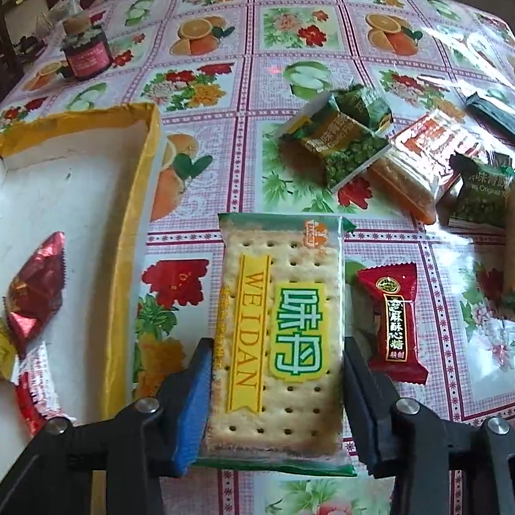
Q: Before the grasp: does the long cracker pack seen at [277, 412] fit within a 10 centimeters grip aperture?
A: yep
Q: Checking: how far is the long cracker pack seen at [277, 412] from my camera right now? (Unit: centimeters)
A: 9.6
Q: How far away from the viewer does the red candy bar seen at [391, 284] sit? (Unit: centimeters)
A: 16.5
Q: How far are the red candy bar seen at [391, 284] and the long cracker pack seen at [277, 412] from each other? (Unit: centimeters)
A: 10.0
